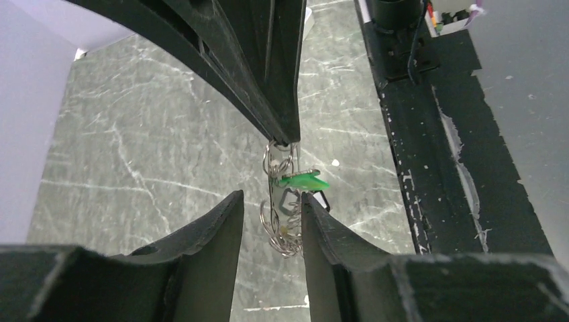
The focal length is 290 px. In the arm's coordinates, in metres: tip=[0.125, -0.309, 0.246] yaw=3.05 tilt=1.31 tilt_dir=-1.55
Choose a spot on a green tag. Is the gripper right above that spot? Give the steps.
Green tag: at (304, 180)
Going straight down, the gripper lands at: (281, 203)
Gap right in the image ≈ 0.014 m
Gap up in the image ≈ 0.011 m
Image right, in the arm's axes = (cos(yaw), sin(yaw)) = (cos(3.05), sin(3.05)) = (-0.996, 0.091)
Image up, in the arm's axes = (-sin(yaw), cos(yaw)) = (-0.091, -0.996)
Move = gap right · image right + gap up · image up = 0.014 · (-0.996, 0.091) + 0.011 · (-0.091, -0.996) = (-0.015, -0.010) m
Goal = tip + move = (0.125, -0.309) + (-0.015, -0.010) = (0.110, -0.319) m
Distance to move = √((-0.015)² + (-0.010)²) = 0.018 m
Lined up (within 0.02 m)? 0.018 < 0.02, so yes
